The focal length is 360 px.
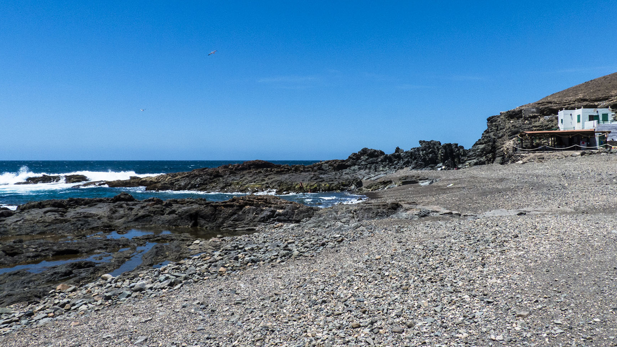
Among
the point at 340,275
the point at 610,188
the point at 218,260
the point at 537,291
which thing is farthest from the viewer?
the point at 610,188

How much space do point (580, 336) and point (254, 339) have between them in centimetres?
516

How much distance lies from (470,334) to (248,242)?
36.7 ft

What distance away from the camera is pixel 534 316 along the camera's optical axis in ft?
19.6

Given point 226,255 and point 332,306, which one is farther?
point 226,255

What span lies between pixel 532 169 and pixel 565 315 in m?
27.3

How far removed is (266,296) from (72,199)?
84.1 ft

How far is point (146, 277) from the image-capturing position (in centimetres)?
1163

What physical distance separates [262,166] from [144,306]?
1948 inches

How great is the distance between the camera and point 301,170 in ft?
178

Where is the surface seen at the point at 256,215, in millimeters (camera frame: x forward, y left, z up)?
(21966, 3197, -2600)

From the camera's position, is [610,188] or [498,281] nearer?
[498,281]

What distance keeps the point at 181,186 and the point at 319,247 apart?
42.6m

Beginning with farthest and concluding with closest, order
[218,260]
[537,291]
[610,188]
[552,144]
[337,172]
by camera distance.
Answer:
1. [337,172]
2. [552,144]
3. [610,188]
4. [218,260]
5. [537,291]

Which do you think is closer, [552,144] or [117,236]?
[117,236]

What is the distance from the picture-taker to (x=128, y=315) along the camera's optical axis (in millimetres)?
8373

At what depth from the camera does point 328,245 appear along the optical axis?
12.7 meters

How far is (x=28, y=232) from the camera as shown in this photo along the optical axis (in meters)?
20.2

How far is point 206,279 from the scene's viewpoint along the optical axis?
35.4 ft

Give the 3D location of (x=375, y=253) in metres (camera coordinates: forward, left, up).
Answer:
(10.51, -1.97, -2.36)

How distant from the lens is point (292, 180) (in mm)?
46629

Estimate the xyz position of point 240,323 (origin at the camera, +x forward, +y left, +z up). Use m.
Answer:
(7.13, 1.34, -2.96)

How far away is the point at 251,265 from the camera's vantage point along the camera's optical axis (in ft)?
38.6
